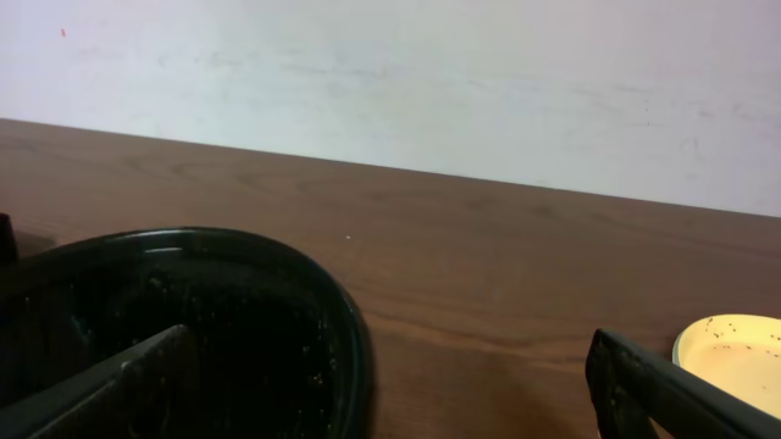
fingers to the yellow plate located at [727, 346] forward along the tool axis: 6.8in
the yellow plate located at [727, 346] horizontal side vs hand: Right
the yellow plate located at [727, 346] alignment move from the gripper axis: Right by 10.7in, then down by 6.0in
